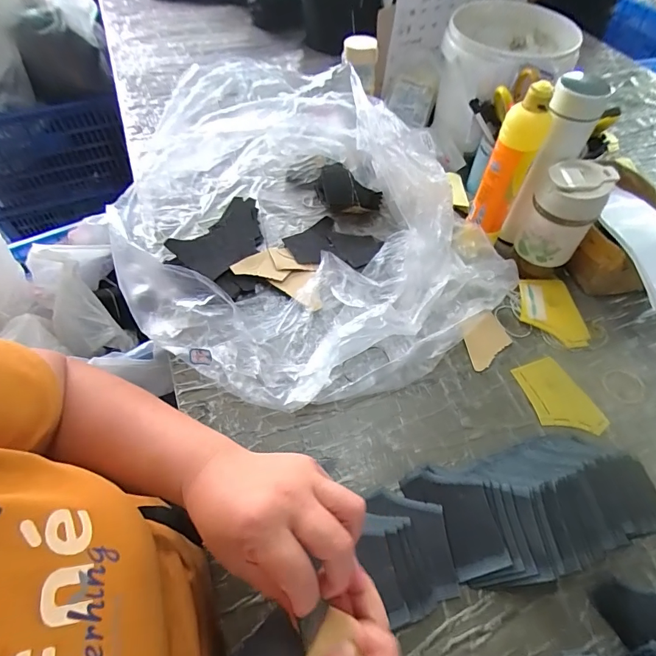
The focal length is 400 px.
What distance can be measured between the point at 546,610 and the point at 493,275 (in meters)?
0.342

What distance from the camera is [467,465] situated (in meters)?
0.425

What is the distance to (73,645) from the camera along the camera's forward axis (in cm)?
20.7

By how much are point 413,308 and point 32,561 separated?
1.384ft

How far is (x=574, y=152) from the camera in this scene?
51.6 centimetres

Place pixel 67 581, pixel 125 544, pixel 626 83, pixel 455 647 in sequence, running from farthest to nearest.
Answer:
pixel 626 83, pixel 455 647, pixel 125 544, pixel 67 581

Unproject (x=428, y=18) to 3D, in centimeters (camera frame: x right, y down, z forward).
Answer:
(17.8, -54.7, 71.5)

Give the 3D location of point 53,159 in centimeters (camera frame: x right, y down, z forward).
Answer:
(-81.9, -50.1, 122.9)

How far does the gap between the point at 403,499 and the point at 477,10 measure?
2.572 feet

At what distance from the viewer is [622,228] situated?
569 millimetres

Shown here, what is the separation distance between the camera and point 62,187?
1306 mm

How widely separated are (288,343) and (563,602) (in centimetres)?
37.9

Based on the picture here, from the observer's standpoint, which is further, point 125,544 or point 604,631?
point 604,631

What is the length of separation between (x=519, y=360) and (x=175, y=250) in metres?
0.486

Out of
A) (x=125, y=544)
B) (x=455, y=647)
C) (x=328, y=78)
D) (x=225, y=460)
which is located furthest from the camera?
(x=328, y=78)

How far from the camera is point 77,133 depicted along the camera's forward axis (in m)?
1.210

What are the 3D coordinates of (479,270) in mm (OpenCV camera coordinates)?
(182, -69, 482)

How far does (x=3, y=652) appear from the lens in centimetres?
18.4

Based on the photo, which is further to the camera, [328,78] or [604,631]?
[328,78]

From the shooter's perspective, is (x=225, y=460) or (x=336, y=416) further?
(x=336, y=416)

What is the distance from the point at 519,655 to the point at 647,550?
0.170 m

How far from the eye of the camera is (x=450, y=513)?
394 mm

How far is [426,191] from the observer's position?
459 mm
